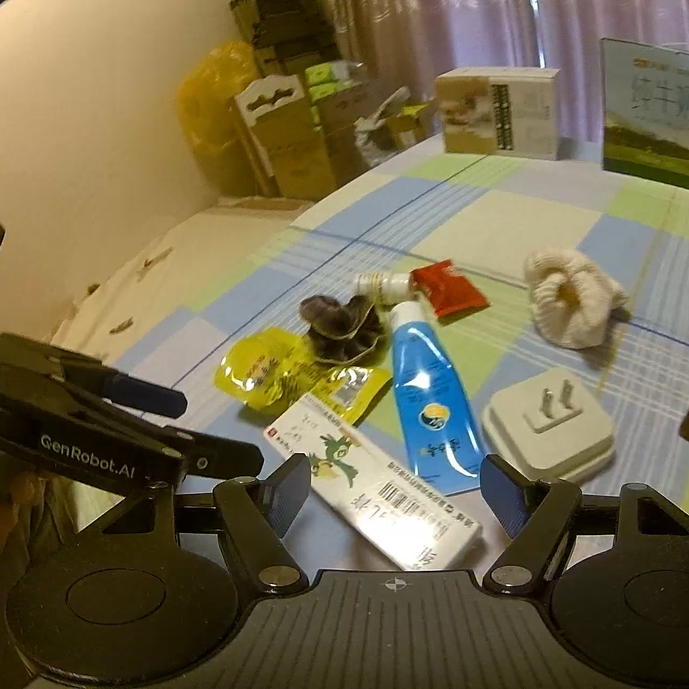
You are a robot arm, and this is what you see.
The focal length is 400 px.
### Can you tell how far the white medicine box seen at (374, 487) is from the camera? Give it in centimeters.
Approximately 18.3 cm.

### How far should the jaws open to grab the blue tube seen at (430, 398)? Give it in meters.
Approximately 0.043 m.

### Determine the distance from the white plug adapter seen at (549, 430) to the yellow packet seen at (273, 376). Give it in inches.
Approximately 7.1 in.

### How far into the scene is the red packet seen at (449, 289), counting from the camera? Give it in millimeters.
Approximately 305 mm.

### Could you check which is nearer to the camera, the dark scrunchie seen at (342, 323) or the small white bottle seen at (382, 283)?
The dark scrunchie.

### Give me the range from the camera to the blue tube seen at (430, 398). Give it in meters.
Approximately 0.242 m.

